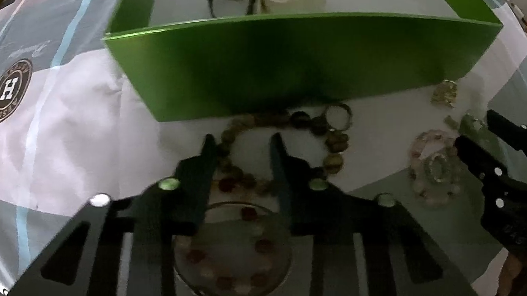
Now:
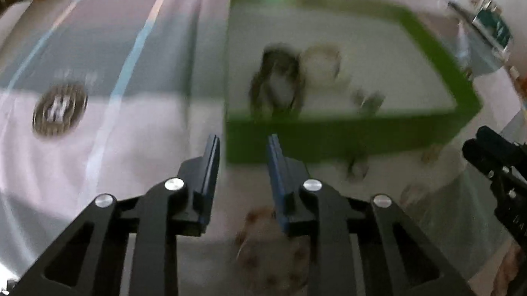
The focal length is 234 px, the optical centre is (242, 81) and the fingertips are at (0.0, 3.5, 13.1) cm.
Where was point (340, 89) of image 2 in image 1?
[312, 9]
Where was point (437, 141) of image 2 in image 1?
[448, 78]
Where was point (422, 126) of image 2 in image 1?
[425, 45]
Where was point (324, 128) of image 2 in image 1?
[283, 35]
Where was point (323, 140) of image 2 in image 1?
[285, 65]
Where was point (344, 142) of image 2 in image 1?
[316, 74]
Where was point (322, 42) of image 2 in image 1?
out of view
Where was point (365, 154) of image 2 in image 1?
[350, 96]
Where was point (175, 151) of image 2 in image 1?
[104, 106]
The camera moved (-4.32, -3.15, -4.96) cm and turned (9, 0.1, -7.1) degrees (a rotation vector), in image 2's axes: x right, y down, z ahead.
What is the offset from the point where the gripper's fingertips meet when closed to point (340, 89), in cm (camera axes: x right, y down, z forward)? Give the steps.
Match in image 1: (312, 9)
Lens distortion: too large to triangulate
Depth ~ 25.1 cm
Right of the camera ~ 11.2 cm
Down from the camera ~ 0.9 cm
From the fingertips = (right, down, depth) - fingertips = (11.2, 0.9, 25.1) - (0.0, 3.5, 13.1) = (11.2, -2.6, 12.0) cm
Between the fingers? no
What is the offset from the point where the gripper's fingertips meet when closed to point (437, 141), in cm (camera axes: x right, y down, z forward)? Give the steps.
Match in image 1: (448, 78)
Lens distortion: too large to triangulate
Depth ~ 19.0 cm
Right of the camera ~ 22.2 cm
Down from the camera ~ 6.8 cm
From the fingertips = (right, down, depth) - fingertips = (22.2, 6.8, 19.0) - (0.0, 3.5, 13.1) = (22.2, 3.3, 5.9) cm
Between the fingers? no
